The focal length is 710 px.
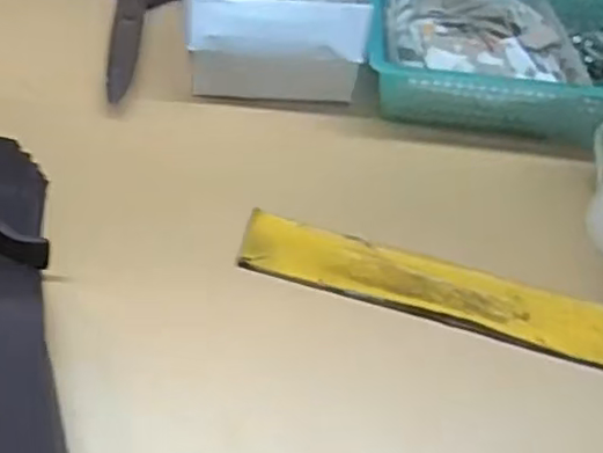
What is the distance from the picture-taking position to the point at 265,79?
558 millimetres

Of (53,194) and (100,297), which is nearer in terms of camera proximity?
(100,297)

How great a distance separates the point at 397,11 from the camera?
2.082 feet

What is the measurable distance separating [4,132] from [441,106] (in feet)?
1.086

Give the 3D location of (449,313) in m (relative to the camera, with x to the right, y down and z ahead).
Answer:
(0.090, 0.054, 0.456)

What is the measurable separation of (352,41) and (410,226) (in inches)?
5.54

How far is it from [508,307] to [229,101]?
0.848 ft

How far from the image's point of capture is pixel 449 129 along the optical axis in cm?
59.4

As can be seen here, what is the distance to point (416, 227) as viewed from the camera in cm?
53.5

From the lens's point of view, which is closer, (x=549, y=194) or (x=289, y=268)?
(x=289, y=268)

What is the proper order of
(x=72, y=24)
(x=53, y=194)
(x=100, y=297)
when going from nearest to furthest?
1. (x=100, y=297)
2. (x=53, y=194)
3. (x=72, y=24)

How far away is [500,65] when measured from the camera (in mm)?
583

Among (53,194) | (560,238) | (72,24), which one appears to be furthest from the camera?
(72,24)

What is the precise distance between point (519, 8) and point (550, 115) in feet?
0.447

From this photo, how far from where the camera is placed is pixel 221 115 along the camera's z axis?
0.553 m

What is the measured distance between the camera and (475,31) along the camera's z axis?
651mm

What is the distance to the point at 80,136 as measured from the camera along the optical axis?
51.2 centimetres

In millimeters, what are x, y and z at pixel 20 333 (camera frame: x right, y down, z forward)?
(-153, 58, 368)

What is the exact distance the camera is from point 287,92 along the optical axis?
569 mm

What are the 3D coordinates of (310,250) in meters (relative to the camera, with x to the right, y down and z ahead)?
(0.005, 0.016, 0.467)

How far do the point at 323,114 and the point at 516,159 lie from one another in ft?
0.483

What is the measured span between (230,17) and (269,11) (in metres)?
0.028

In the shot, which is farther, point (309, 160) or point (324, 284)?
point (309, 160)
